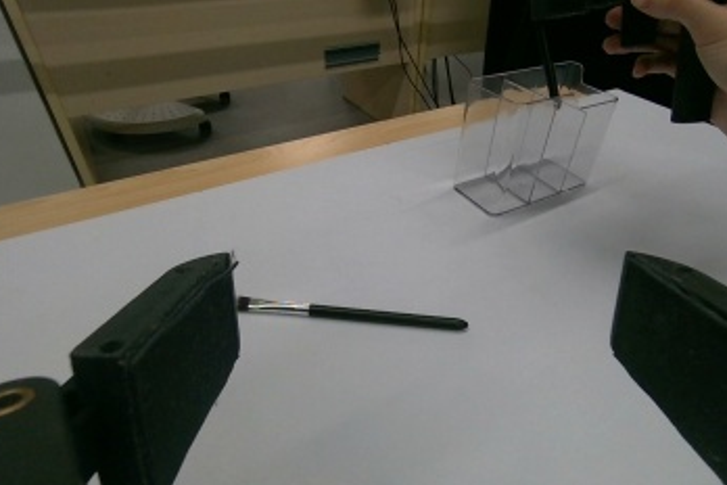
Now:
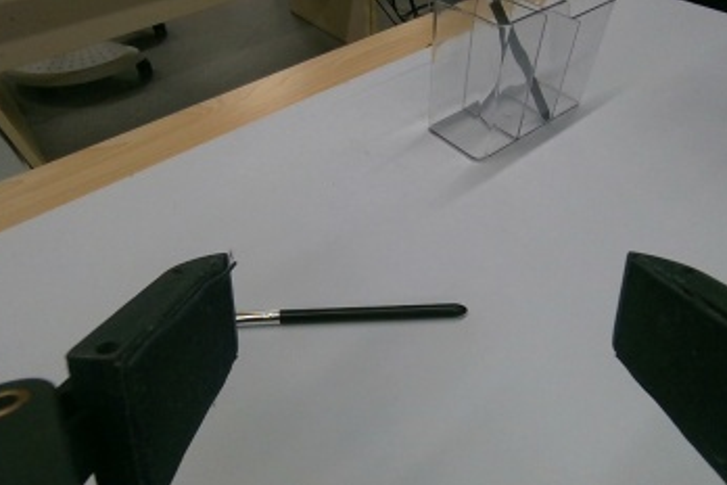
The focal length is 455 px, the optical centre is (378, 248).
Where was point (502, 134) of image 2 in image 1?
[516, 198]
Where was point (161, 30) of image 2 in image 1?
[226, 98]
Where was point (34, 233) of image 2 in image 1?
[115, 224]
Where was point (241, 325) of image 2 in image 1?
[275, 312]
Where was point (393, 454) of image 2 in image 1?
[390, 426]
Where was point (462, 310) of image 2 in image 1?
[464, 324]
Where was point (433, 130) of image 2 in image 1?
[457, 188]
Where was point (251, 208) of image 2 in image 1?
[296, 227]
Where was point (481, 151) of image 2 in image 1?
[496, 209]
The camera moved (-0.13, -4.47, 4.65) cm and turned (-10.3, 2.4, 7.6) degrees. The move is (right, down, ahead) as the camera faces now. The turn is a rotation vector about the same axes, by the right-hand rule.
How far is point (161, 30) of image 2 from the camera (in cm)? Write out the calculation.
Same point in image 1: (226, 98)
Lens distortion: small
Without the rotation = (226, 98) rotated by (10.3, -2.4, -7.6) degrees = (166, 23)
Disparity in y = 23 - 30 = -7 px, too small to triangulate
Depth ≈ 192.2 cm
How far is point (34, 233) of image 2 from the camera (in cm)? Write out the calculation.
Same point in image 1: (115, 224)
Lens distortion: small
Without the rotation = (115, 224) rotated by (10.3, -2.4, -7.6) degrees = (77, 177)
Disparity in y = 177 - 233 = -56 px
Pixels from centre = 177 - 248 = -71 px
Depth = (focal length · move down - pixels from centre · move ahead) / disparity = (455 · (-4.47) - (-71) · 4.65) / (-56) = (-2033.85 - (-330.15)) / (-56) = -1703.7 / (-56) = 30.4 cm
